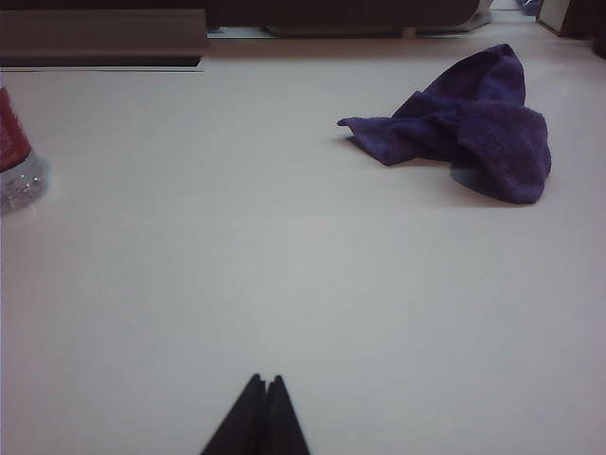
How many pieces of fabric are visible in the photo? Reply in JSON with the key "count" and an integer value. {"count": 1}
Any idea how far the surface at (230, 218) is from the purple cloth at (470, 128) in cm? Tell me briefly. Estimated: 21 cm.
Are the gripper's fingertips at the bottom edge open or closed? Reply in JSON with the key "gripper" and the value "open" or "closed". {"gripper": "closed"}
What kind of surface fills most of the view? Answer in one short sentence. Most of the view is a plain, smooth, whitish tabletop.
